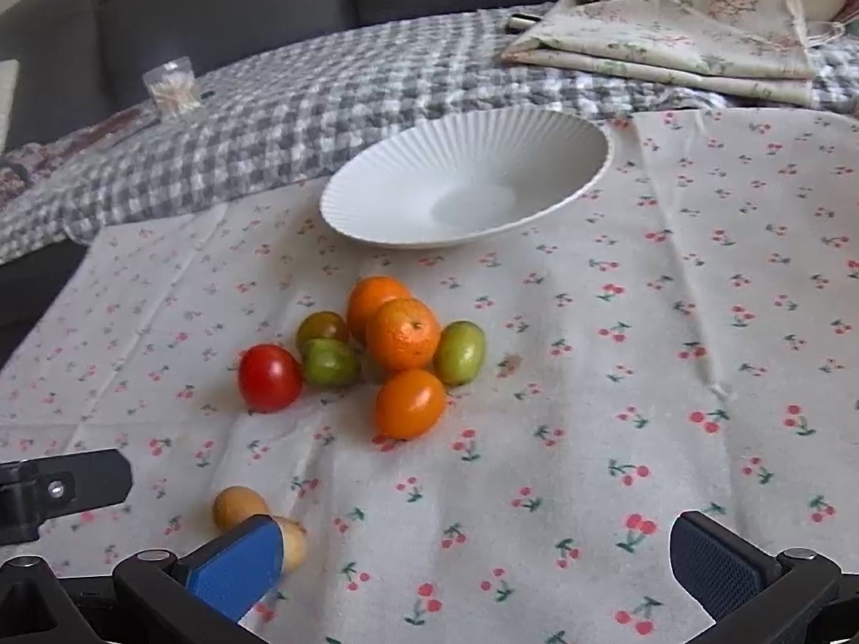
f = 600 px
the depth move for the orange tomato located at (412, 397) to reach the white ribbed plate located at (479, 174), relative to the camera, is farther
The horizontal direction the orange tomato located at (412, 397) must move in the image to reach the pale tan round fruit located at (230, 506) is left.
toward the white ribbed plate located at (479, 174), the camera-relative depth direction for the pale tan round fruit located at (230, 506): farther
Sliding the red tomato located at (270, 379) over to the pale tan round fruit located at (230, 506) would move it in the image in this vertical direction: down.
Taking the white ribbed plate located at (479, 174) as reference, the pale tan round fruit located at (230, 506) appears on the left side in the photo.
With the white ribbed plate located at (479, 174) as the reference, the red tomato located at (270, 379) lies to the left in the picture.
